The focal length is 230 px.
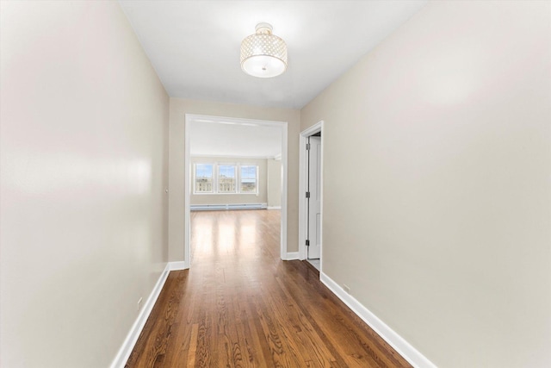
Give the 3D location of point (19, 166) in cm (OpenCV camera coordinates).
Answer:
(-84, -6, 77)

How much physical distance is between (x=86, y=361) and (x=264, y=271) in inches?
88.2

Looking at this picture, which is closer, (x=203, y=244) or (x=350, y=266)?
(x=350, y=266)

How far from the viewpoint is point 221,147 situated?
8.01 metres

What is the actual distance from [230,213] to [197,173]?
2.47m

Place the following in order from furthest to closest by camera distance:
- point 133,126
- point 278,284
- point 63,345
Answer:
point 278,284 → point 133,126 → point 63,345

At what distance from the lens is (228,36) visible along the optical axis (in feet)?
6.21

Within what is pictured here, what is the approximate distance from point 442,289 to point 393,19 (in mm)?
1872

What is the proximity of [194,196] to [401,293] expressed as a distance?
31.3 ft

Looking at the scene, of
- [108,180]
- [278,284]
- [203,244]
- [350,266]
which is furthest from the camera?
[203,244]

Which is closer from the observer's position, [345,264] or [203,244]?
[345,264]

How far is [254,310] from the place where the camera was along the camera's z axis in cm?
229

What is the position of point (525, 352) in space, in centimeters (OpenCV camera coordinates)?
(114, 77, 107)

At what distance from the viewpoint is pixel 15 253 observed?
76cm

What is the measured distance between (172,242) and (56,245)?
2.46m

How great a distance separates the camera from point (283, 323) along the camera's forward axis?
6.82 feet

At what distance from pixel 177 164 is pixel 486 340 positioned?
11.3ft

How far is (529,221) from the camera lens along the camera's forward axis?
1048 mm

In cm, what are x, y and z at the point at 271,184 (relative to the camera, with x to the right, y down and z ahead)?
(-18, 4, 1084)

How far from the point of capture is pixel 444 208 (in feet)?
4.70

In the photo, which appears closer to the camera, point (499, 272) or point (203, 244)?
point (499, 272)

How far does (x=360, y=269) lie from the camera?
88.1 inches

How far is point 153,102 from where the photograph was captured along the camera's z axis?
241 cm
